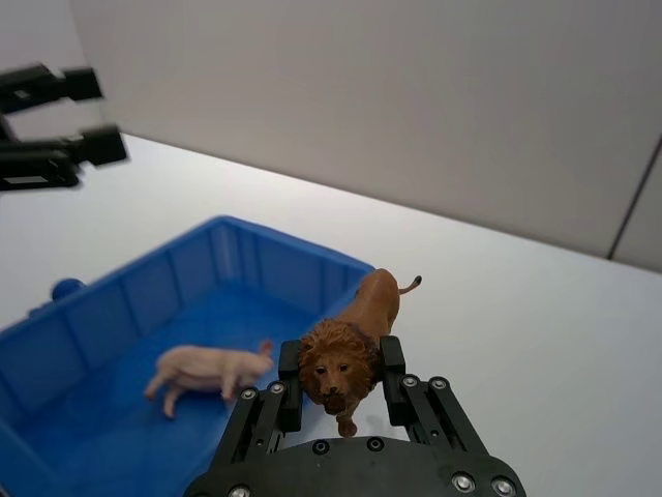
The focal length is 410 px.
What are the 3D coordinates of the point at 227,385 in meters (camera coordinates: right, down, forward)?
(-0.073, 0.099, 0.294)

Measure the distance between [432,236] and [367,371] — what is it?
38.0 cm

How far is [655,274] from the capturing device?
444 mm

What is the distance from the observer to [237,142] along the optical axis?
0.700 meters

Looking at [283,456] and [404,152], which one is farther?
[404,152]

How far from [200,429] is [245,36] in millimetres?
535

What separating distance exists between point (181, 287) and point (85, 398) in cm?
11.6

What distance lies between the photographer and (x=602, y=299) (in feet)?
1.350

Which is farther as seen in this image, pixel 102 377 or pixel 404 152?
pixel 404 152

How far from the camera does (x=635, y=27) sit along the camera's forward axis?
1.221ft

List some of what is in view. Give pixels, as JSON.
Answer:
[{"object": "lion", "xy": [361, 311]}]

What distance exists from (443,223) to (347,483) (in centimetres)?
47.2

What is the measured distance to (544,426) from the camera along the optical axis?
0.295 meters

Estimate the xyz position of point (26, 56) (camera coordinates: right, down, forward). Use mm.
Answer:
(-537, -342, 718)

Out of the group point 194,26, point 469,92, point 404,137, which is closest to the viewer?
point 469,92

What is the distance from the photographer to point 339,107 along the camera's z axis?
0.569 metres

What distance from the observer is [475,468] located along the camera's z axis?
0.097m

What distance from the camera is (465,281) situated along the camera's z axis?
1.439 feet
